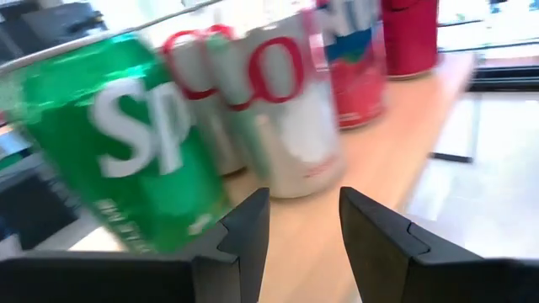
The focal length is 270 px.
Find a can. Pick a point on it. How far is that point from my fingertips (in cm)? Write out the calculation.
Where the fingertips would meet: pixel (297, 202), depth ≈ 11.0 cm
Can: pixel (272, 78), depth ≈ 13.4 cm
Ahead = object depth - fingertip depth = 13.4 - 11.0 = 2.4 cm
Right of the fingertips ≈ -1.0 cm
Down from the fingertips ≈ -5.6 cm
Total distance = sqrt(ahead^2 + right^2 + down^2) = sqrt(2.4^2 + (-1.0)^2 + (-5.6)^2) = 6.2 cm
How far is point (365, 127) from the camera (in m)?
0.223
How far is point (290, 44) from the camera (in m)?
0.129
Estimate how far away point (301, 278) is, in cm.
12.8
